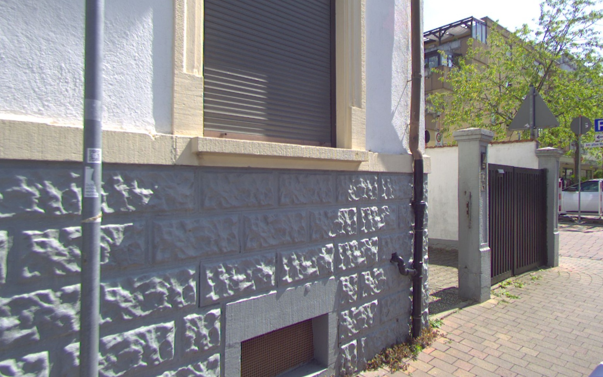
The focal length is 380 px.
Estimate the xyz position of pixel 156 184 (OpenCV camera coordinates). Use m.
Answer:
(-0.70, -0.02, 1.86)

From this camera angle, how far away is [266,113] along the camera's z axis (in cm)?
246

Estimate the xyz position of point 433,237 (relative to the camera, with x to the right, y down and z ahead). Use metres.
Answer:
(2.72, 0.96, 7.95)

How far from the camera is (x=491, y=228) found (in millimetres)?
4843

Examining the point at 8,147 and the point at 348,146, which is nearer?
the point at 8,147

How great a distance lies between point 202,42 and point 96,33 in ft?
1.72

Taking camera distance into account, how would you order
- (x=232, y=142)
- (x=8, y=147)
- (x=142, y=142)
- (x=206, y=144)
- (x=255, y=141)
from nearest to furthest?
1. (x=8, y=147)
2. (x=142, y=142)
3. (x=206, y=144)
4. (x=232, y=142)
5. (x=255, y=141)

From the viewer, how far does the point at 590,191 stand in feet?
46.2

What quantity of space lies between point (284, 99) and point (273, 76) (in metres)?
0.16

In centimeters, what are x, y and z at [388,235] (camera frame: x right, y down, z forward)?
(195, 99, 861)

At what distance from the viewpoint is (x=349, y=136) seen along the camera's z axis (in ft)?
9.45

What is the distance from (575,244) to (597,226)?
4396 millimetres

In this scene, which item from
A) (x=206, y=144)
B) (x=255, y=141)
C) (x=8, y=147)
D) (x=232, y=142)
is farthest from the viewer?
(x=255, y=141)

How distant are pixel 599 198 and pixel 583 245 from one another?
695 centimetres

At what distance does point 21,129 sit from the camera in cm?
151

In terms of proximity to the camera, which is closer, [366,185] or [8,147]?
[8,147]

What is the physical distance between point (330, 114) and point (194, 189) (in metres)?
1.32

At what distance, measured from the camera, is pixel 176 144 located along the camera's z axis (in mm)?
1924

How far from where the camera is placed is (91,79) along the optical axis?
1473 millimetres

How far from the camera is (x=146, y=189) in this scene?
1.82 m

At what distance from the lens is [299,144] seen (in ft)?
8.57

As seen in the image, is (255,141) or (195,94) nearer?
(195,94)

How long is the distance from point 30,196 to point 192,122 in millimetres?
773
